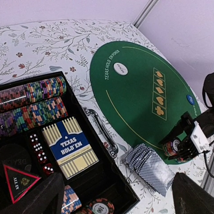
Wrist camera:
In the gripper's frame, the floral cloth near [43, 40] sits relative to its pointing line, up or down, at 9.3 cm up.
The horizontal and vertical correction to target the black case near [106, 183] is 2.0 cm to the left and 14.1 cm down.
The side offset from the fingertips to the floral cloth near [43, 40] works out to 20.7 cm to the left.
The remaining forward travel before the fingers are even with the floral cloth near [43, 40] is 33.9 cm.
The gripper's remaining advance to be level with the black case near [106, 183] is 9.7 cm.
